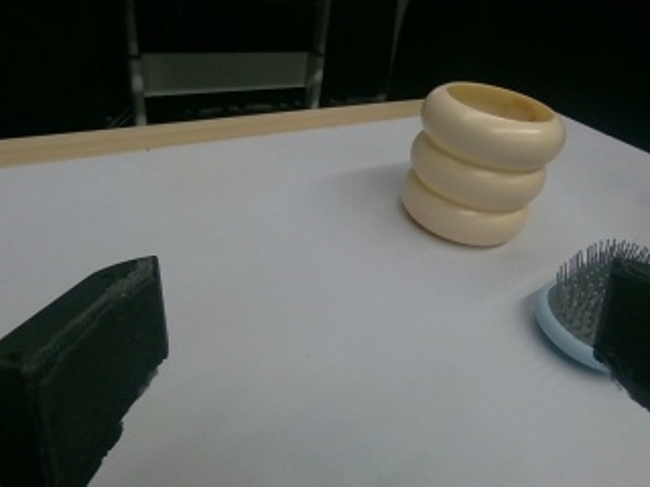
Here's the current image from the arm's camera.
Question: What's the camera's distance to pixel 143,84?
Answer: 156.7 cm

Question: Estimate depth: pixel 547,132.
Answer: 28.4 cm

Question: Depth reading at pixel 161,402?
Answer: 20.3 cm

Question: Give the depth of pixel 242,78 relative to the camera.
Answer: 174.6 cm

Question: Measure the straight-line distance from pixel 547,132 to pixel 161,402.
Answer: 27.7 cm

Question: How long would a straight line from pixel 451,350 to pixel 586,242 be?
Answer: 20.1 cm

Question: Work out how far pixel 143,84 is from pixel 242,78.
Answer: 37.4 cm

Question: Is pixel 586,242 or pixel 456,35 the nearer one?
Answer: pixel 586,242

